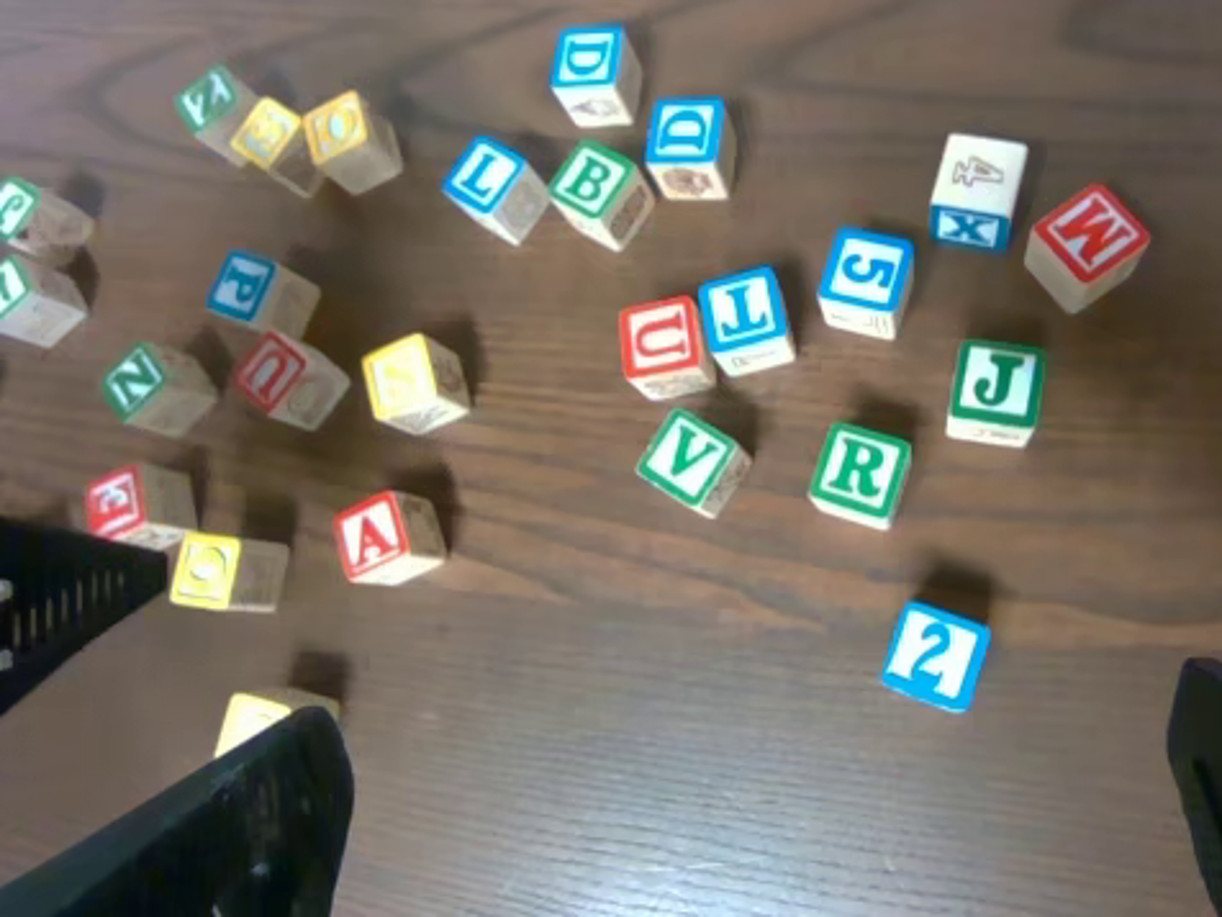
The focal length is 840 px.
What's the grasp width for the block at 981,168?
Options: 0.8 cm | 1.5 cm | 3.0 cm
3.0 cm
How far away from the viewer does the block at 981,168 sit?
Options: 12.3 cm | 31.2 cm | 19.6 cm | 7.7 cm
31.2 cm
